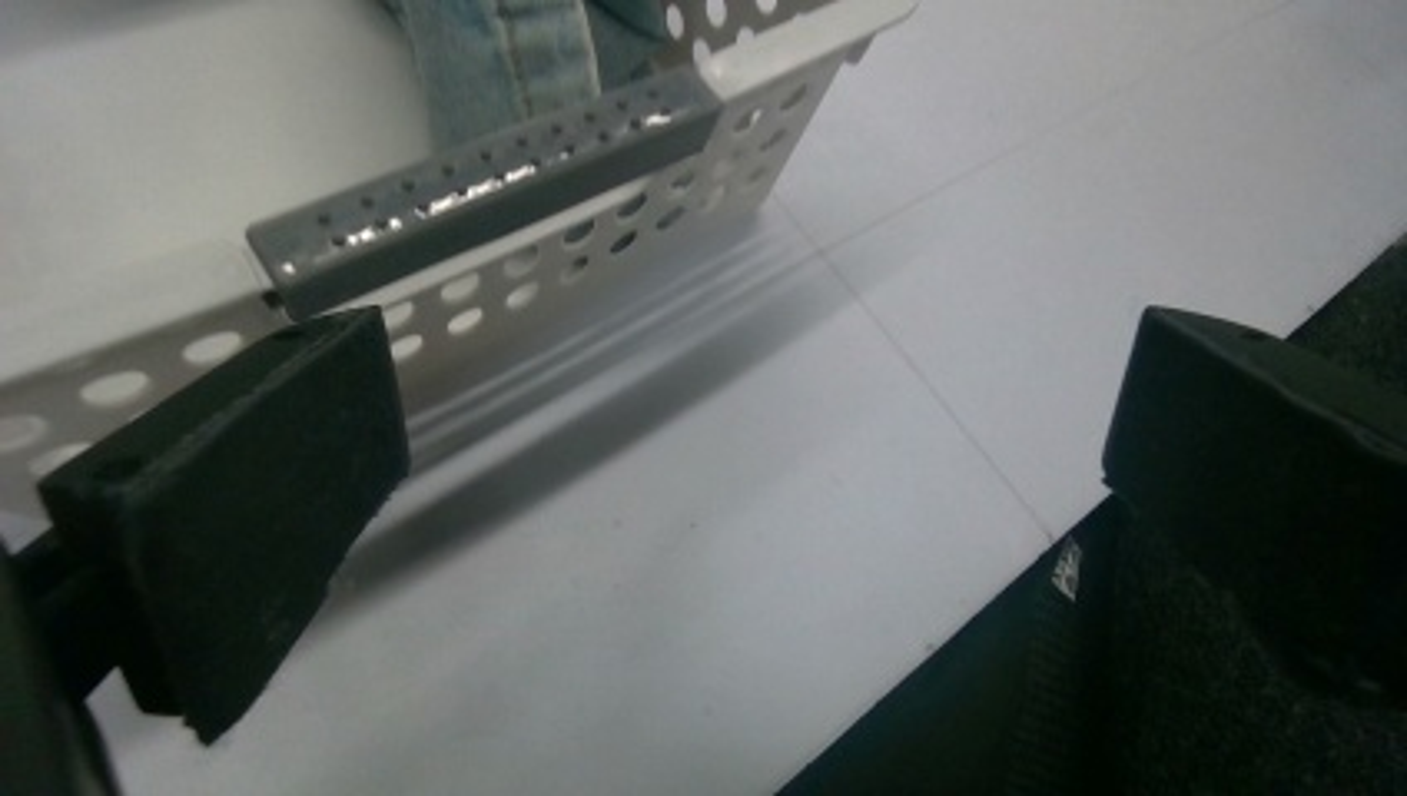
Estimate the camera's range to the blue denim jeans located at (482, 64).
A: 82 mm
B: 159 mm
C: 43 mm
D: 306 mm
B
